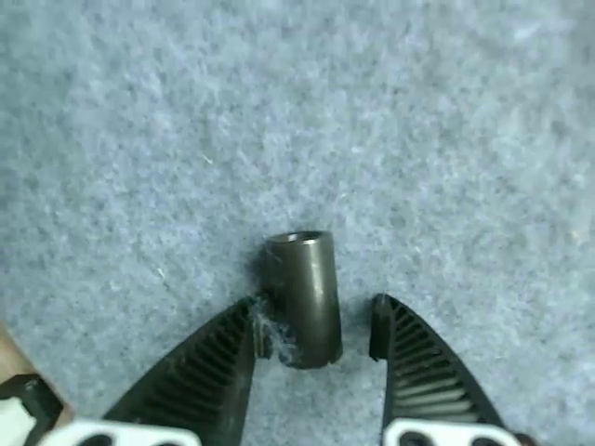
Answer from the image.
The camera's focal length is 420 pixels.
Next, the distance between the grey carpet located at (x=140, y=111) and the black sleeve located at (x=299, y=269).
1) 26.0 centimeters
2) 12.7 centimeters
3) 6.2 centimeters
4) 53.3 centimeters
Answer: 3
the depth at the grey carpet located at (x=140, y=111)?
1) 17.5 centimeters
2) 11.5 centimeters
Answer: 2
Measure how far the point at (x=251, y=415) and the point at (x=568, y=253) are from each other.
1) 10.4 centimeters
2) 15.0 centimeters
3) 7.2 centimeters
Answer: 1
